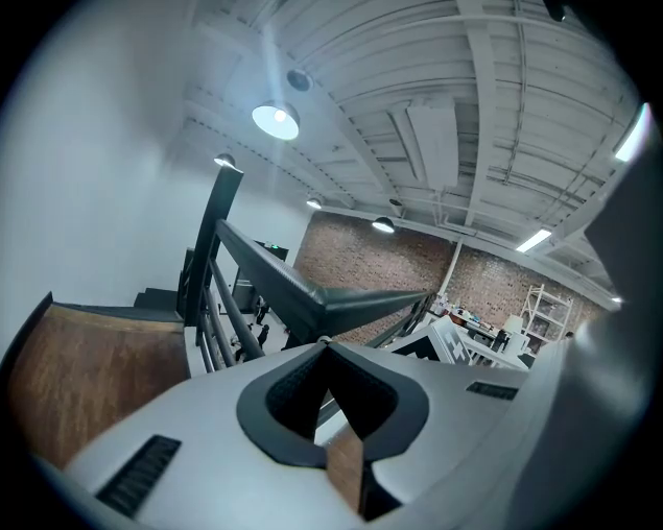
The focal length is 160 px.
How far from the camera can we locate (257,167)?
448.1 cm

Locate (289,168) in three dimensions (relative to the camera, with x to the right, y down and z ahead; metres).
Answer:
(-1.449, -3.355, 4.859)

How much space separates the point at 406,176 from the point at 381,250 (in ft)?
8.117

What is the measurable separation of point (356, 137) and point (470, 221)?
119.98 inches

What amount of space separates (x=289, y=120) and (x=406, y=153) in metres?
1.692

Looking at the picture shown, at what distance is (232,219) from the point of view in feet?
15.149

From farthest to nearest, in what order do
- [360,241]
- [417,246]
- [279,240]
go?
[279,240], [360,241], [417,246]

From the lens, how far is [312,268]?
262.88 inches

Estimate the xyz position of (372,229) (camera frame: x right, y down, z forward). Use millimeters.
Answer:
(1414, -1253, 5299)

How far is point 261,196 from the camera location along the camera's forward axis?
504.8cm

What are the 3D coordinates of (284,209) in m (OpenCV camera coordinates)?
(-1.876, -2.232, 5.945)

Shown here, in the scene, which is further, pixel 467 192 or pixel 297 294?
pixel 467 192

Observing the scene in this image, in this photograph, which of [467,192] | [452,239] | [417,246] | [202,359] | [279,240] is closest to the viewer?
[202,359]

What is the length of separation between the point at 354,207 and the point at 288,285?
6.307m

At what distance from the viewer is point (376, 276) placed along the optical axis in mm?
4915

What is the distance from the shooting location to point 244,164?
13.616ft

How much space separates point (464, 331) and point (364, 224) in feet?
15.501

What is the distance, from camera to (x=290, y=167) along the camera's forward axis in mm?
4783

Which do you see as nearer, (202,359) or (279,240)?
(202,359)

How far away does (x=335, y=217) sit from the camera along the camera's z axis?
640.8 cm

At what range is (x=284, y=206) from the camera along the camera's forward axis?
589.2 centimetres

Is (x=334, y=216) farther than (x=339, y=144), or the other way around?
(x=334, y=216)

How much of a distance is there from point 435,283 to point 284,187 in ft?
19.824
